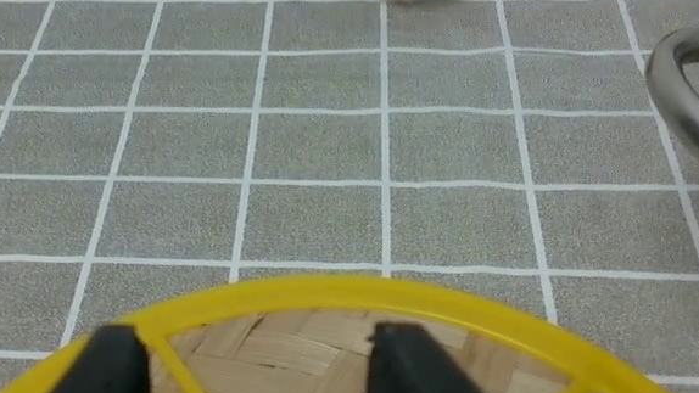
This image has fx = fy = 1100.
Tell me if the lid near 305,292 is beyond 0.5 m from the camera.
[A] No [B] Yes
A
What is the direct line distance between the lid near 305,292 and point 616,133?
[A] 0.20 m [B] 0.12 m [C] 0.07 m
B
Verify: point 372,269 has smaller depth from the camera than point 626,32.
[A] No [B] Yes
B
Tell me how far into the scene point 490,361 sits, measured from the camera.
[A] 0.29 m [B] 0.53 m
A
Report the depth value at point 616,133.
[A] 0.63 m [B] 1.96 m [C] 1.11 m [D] 0.36 m
D
Depth estimate for point 666,223, please.
[A] 0.16 m [B] 0.33 m
B
Say how far point 621,27 is from point 666,223.
[A] 0.04 m [B] 0.15 m [C] 0.06 m [D] 0.10 m
D
How far back from the lens is point 607,320?
[A] 0.03 m [B] 0.14 m [C] 0.07 m [D] 0.30 m
D
